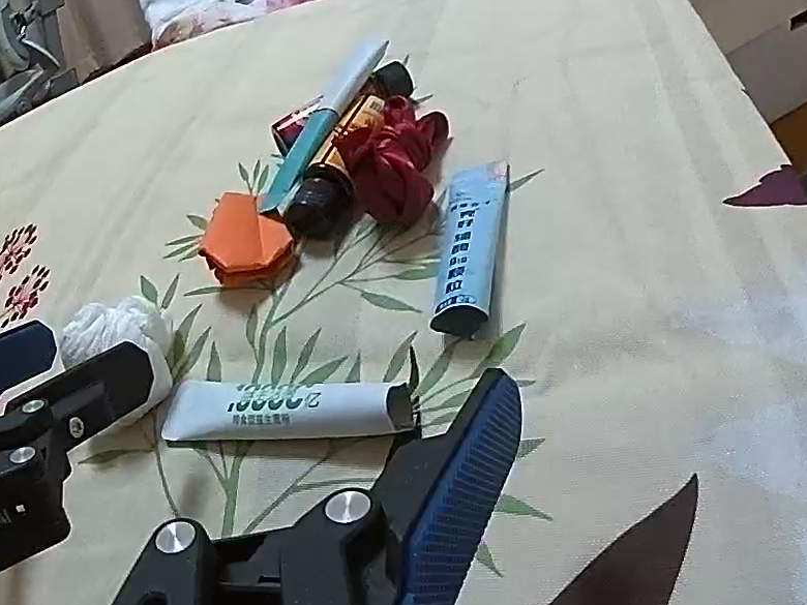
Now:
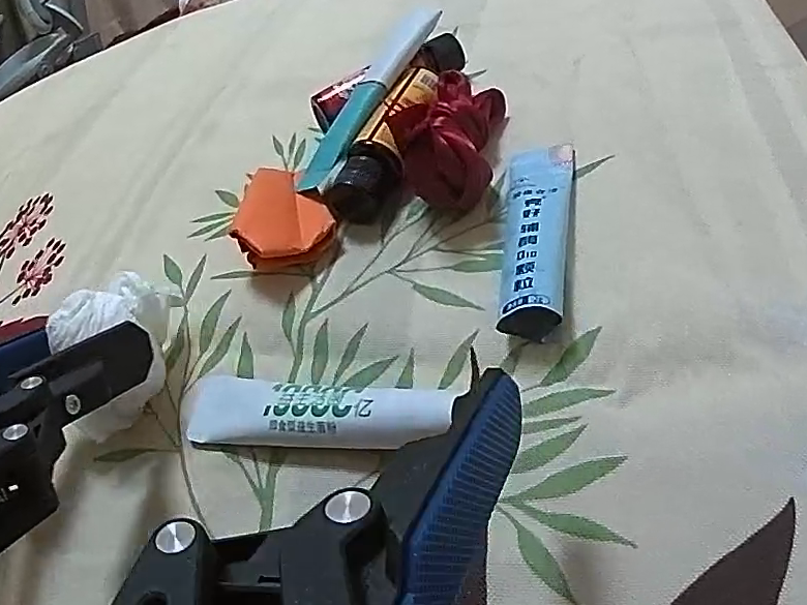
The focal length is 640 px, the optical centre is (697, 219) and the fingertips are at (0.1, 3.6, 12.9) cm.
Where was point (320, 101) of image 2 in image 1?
[279, 129]
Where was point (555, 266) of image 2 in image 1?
[483, 269]
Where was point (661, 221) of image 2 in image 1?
[585, 227]
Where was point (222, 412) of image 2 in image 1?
[193, 412]
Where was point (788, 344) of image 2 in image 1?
[698, 335]
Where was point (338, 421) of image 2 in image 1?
[291, 413]
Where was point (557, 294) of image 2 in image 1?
[483, 294]
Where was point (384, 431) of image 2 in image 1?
[331, 420]
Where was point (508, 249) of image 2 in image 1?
[443, 257]
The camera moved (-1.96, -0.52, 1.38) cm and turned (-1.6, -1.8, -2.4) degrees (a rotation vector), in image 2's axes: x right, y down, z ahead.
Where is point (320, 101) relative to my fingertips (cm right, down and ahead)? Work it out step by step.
Same point in image 1: (279, 129)
Lens distortion: too large to triangulate
Estimated depth ≈ 22.3 cm
Right of the camera ≈ -15.2 cm
Down from the camera ≈ -4.8 cm
Offset = (right, down, depth) - fingertips = (-15.2, -4.8, 22.3) - (0.1, 3.6, 12.9) = (-15.3, -8.4, 9.4) cm
Between the fingers? no
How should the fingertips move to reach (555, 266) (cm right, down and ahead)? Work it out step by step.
Same point in image 1: (483, 269)
Lens distortion: too large to triangulate
Estimated depth ≈ 17.0 cm
Right of the camera = (x - centre x) · depth / focal length = (555 - 697) · 17.0 / 640 = -3.8 cm
Down from the camera = (y - centre y) · depth / focal length = (266 - 219) · 17.0 / 640 = 1.2 cm
Offset = (right, down, depth) - fingertips = (-3.8, 1.2, 17.0) - (0.1, 3.6, 12.9) = (-3.9, -2.4, 4.1) cm
Between the fingers? no
